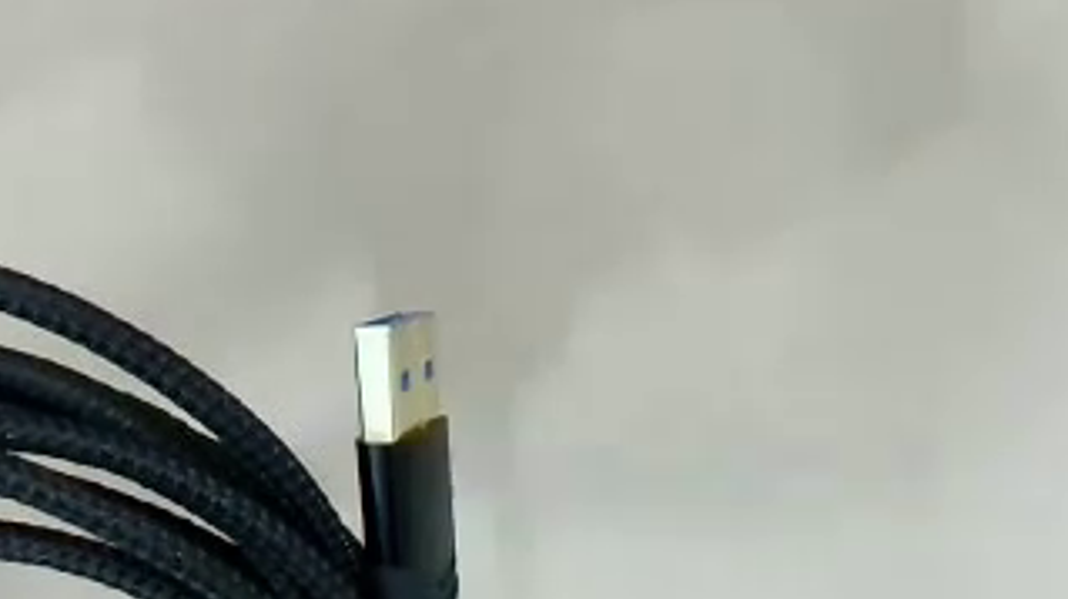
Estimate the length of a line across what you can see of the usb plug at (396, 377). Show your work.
Actual size ≈ 1.2 cm
Opposite edges: (389, 315), (403, 435)
Size in the image = sqrt((403 - 389)^2 + (435 - 315)^2) = 121 px
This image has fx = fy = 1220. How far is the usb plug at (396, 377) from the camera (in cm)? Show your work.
Distance = focal length * actual size / size in the image = 1220 * 1.2 / 121 = 12.1 cm
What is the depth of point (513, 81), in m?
0.190
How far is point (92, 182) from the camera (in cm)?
19.9
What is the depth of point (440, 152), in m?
0.196
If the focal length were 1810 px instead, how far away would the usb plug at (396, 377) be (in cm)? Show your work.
Distance = focal length * actual size / size in the image = 1810 * 1.2 / 121 = 18.0 cm
